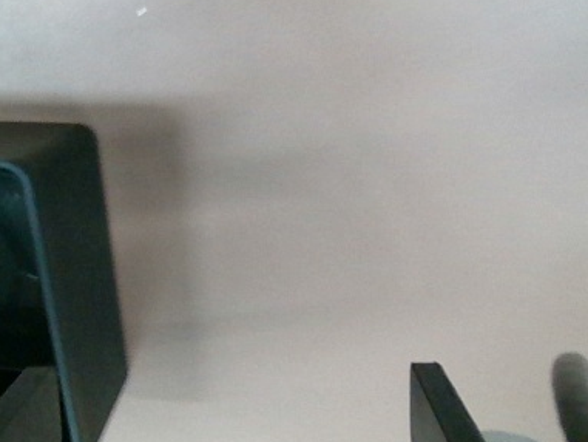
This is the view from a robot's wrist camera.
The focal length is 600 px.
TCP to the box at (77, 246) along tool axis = 21.8 centimetres
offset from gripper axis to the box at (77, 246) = left 11.3 centimetres, down 2.4 centimetres
